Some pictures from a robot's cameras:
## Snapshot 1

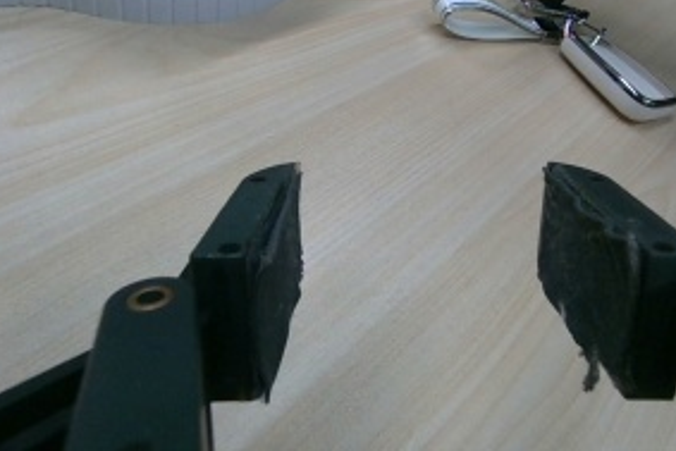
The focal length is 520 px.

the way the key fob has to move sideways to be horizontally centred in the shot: left.
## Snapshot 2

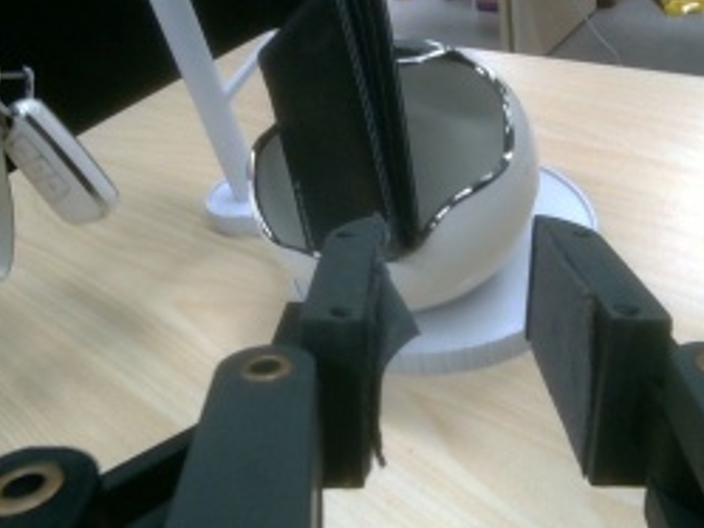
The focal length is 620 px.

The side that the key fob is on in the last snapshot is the left.
